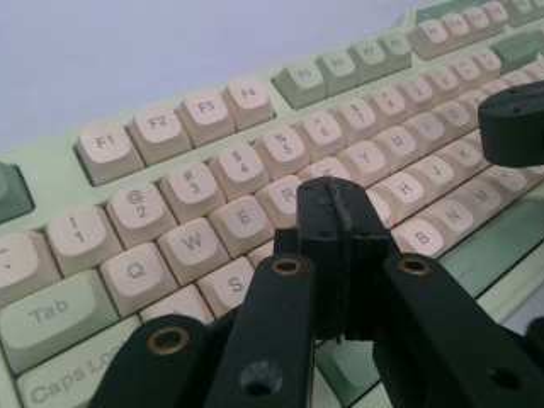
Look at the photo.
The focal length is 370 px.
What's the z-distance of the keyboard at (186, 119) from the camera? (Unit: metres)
0.140 m.
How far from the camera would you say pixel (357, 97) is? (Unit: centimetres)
16.8 cm.
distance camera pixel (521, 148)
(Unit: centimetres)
11.8 cm.
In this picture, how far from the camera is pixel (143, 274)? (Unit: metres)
0.111 m.
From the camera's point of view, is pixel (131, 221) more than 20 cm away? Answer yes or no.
No.
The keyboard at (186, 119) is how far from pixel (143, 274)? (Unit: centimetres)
6.0 cm.
